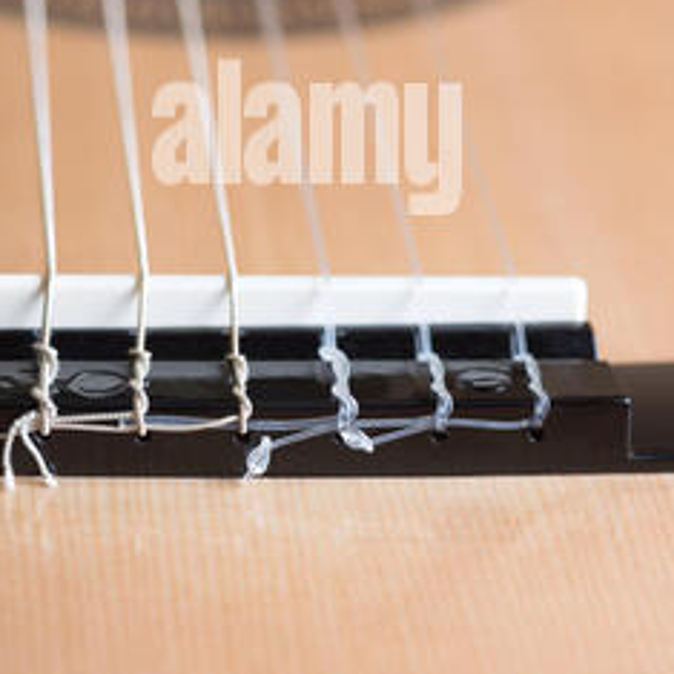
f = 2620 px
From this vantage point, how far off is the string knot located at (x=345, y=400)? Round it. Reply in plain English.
That's 0.29 m.
